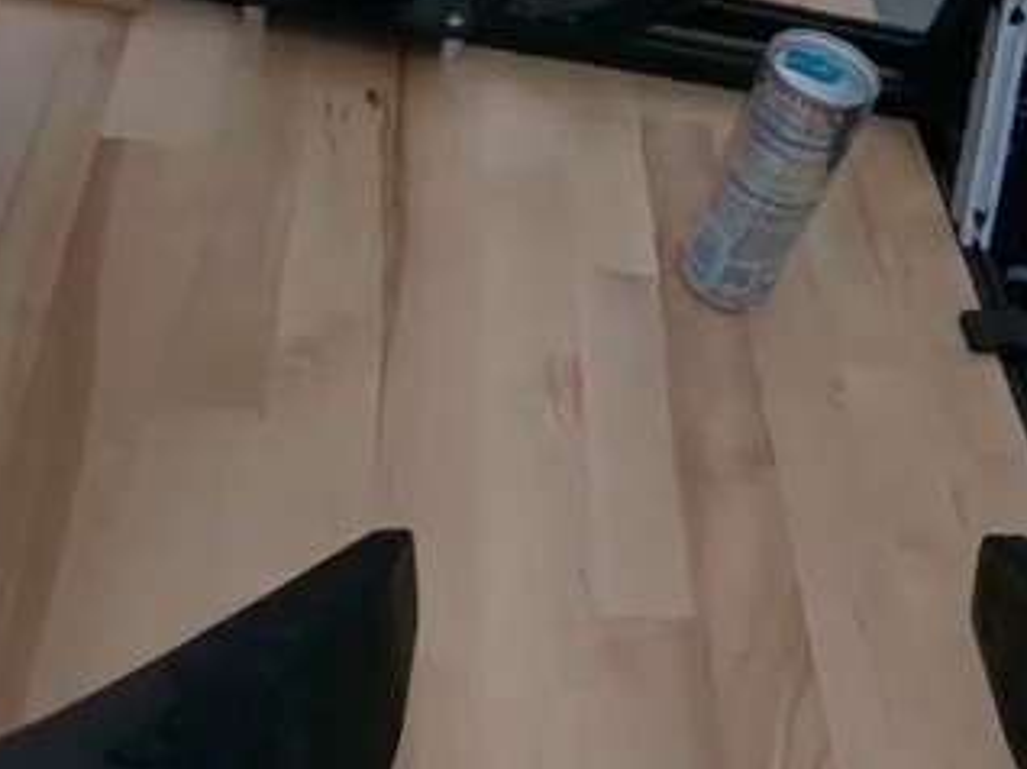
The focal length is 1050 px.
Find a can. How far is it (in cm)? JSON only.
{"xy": [818, 79], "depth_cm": 45.2}
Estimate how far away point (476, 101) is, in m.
0.59
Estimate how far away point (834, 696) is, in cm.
43.5
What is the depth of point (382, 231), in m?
0.51
